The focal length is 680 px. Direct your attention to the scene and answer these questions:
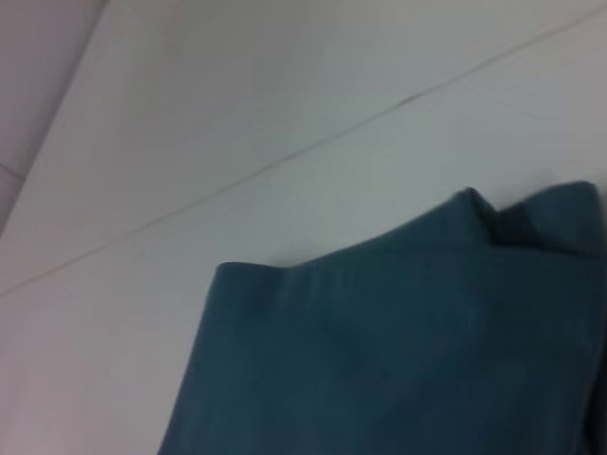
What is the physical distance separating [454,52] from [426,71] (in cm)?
2.2

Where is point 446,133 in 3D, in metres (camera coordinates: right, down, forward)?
(0.084, -0.055, 0.398)

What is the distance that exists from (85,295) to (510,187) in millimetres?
459

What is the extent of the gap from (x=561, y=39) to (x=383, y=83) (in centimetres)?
13.4

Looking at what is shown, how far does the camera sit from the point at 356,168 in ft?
1.46

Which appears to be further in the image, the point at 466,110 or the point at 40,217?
the point at 40,217

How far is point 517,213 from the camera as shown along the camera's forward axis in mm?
319

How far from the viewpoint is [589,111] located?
0.33 meters

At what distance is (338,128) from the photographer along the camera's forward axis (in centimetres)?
48.5

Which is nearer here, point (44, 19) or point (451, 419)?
point (451, 419)

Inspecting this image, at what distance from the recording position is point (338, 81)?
0.52 m

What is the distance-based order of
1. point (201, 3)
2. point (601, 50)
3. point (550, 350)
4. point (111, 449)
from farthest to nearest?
point (201, 3) → point (111, 449) → point (601, 50) → point (550, 350)

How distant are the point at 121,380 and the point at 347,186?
23.8cm

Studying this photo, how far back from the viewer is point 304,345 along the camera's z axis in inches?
15.00

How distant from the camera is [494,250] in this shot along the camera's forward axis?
313 millimetres

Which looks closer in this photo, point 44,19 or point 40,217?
point 40,217

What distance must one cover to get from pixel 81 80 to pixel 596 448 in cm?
98.0

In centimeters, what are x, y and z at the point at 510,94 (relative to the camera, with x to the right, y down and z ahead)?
(11.5, -7.4, 37.6)

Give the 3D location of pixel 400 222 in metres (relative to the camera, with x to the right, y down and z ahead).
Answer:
(0.056, -0.003, 0.388)

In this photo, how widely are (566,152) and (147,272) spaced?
1.240 ft

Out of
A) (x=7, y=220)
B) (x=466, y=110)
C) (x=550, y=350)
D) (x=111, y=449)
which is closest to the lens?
(x=550, y=350)

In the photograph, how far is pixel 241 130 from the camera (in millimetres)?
594

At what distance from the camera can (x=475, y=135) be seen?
1.244 ft
